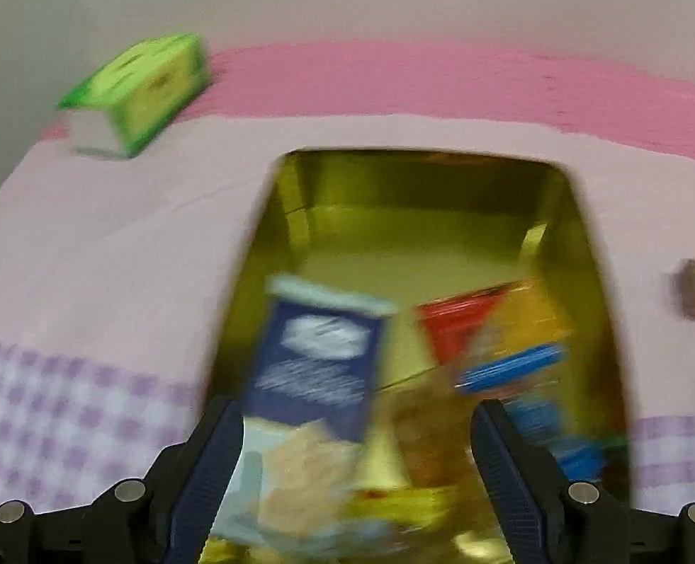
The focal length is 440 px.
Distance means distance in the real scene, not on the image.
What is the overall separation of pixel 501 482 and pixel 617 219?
0.250 m

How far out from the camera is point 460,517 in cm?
14.9

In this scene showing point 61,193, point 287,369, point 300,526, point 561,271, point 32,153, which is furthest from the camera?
point 32,153

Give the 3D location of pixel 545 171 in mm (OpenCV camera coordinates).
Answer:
(118, -66, 238)

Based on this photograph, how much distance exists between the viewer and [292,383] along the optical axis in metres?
0.173

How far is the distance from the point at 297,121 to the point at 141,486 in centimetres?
33.1

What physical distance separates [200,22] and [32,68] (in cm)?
30.0

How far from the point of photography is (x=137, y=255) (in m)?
0.280

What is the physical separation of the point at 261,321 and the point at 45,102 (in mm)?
612

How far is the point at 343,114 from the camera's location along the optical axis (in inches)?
13.81

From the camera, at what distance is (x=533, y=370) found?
0.497ft

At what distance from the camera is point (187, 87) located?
15.10 inches

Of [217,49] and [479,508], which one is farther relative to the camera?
[217,49]

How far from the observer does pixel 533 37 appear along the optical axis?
15.48 inches

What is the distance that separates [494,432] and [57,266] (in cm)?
32.4

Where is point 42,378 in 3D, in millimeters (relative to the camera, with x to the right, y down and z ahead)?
(-198, 62, 228)

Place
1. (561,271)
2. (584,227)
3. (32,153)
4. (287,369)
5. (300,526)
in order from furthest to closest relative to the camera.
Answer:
(32,153) > (561,271) > (584,227) > (287,369) > (300,526)

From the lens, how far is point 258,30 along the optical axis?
0.434 m

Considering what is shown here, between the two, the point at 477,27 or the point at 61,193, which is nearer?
the point at 61,193

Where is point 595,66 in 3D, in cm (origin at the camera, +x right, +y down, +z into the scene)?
(26.9, -23.6, 37.9)

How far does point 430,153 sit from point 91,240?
0.835 feet

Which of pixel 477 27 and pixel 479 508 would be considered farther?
pixel 477 27

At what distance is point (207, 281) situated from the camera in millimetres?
261
